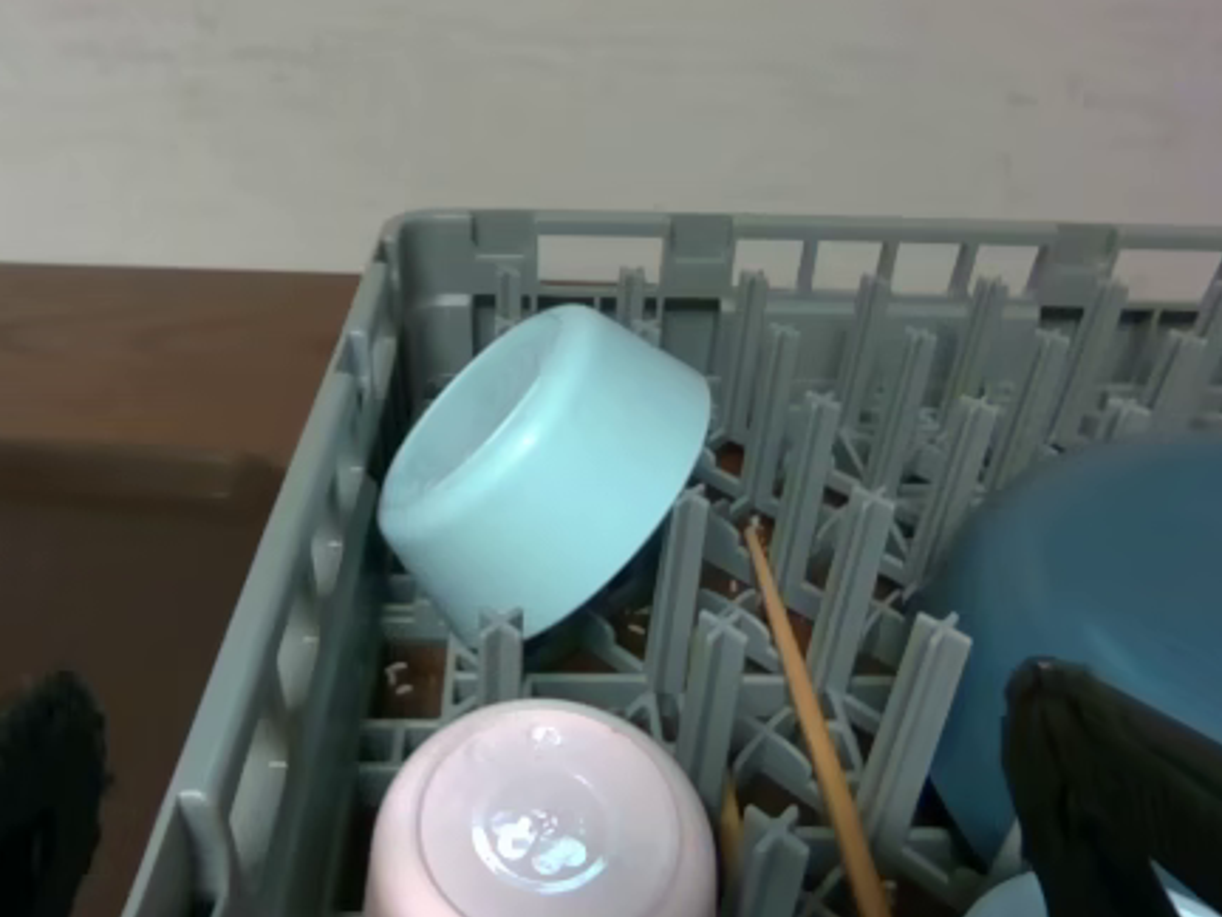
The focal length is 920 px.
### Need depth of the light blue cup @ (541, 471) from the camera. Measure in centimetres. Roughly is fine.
Around 25 cm.

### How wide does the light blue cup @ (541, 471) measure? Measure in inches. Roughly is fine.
4 in wide.

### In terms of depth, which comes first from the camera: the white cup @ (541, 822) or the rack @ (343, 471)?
The white cup sits closer.

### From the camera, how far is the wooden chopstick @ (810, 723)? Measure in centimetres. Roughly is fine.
Looks like 28 cm.

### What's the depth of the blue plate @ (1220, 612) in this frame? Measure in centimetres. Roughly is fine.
Roughly 22 cm.

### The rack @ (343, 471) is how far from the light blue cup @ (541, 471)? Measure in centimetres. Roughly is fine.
That's roughly 7 cm.

